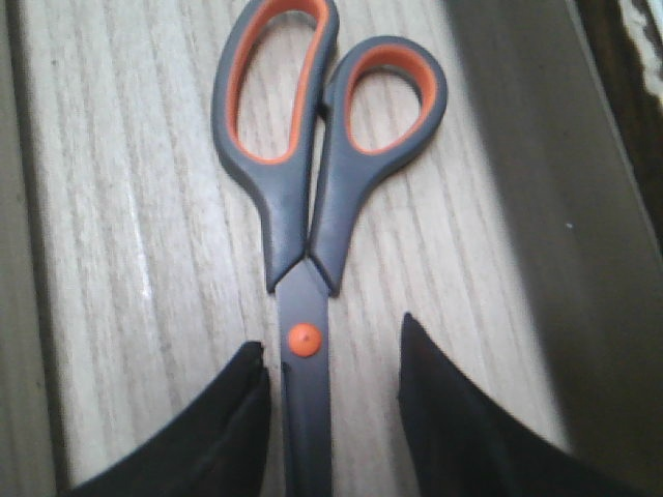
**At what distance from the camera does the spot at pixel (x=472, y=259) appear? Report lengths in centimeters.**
18.3 cm.

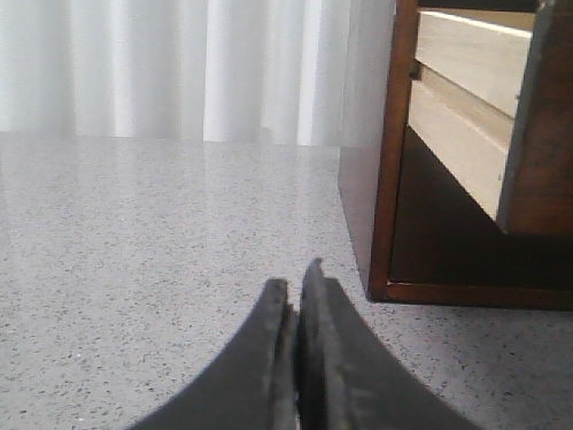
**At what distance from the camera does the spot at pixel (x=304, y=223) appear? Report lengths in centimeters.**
48.5 cm.

